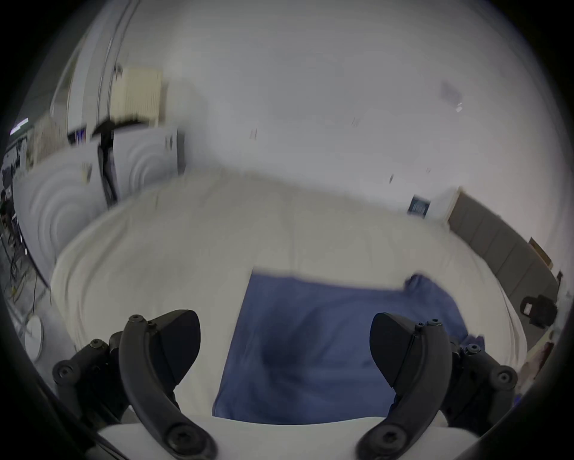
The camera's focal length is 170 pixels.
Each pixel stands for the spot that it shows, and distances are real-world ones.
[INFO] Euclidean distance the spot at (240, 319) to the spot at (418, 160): 132.1 cm.
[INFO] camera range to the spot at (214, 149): 112.3 cm.
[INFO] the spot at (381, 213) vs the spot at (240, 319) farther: The spot at (381, 213).
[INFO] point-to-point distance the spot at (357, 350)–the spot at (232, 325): 24.9 cm.
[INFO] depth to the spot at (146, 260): 35.5 cm.
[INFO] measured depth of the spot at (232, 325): 28.2 cm.
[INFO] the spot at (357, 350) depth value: 26.3 cm.
